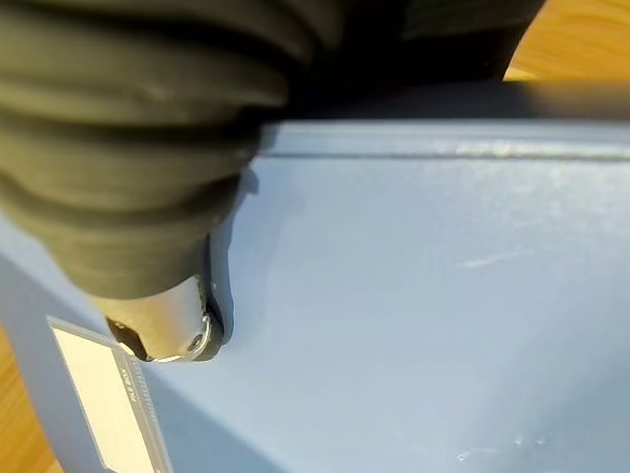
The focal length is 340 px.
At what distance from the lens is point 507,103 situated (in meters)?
0.064

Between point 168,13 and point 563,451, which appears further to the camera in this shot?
point 563,451

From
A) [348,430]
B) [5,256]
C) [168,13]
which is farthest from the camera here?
[5,256]

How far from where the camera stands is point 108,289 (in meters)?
0.067

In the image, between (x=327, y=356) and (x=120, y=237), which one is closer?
(x=120, y=237)

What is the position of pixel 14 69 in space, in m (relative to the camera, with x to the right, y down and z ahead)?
(-0.038, -0.021, 0.042)

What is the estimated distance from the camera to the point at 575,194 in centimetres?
5.5

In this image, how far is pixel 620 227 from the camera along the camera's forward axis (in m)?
0.054

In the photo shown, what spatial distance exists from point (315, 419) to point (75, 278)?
7.0cm

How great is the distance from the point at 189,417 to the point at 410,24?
136 mm

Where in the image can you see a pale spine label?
[105,408]

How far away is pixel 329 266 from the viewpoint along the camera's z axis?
0.074m

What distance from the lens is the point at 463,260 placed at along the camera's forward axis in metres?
0.063

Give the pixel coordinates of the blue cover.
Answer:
(422, 307)

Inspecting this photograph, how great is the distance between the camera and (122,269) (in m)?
0.065

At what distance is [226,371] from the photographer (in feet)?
0.332

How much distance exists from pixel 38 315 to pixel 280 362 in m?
0.122

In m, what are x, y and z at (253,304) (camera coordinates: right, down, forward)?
(-0.016, 0.018, 0.087)

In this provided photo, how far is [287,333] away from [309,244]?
27 millimetres
